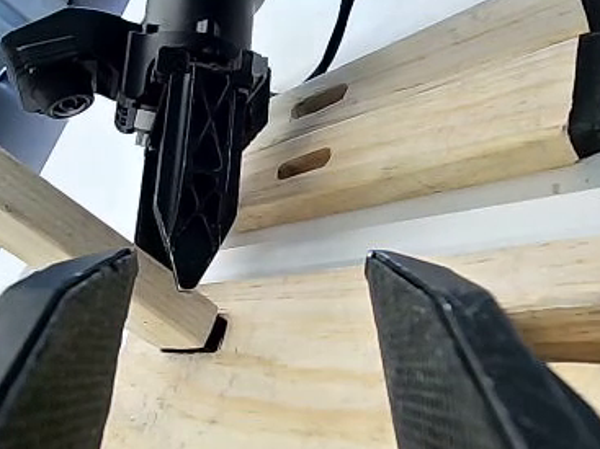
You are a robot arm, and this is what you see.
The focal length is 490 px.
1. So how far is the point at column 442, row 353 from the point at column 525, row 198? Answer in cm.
approximately 10.8 centimetres
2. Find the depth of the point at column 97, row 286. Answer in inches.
approximately 3.0 inches
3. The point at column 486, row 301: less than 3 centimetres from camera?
no
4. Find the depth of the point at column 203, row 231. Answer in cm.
approximately 17.4 centimetres
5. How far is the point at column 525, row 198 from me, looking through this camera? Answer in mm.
approximately 160 millimetres
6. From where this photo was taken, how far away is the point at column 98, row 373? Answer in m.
approximately 0.081 metres
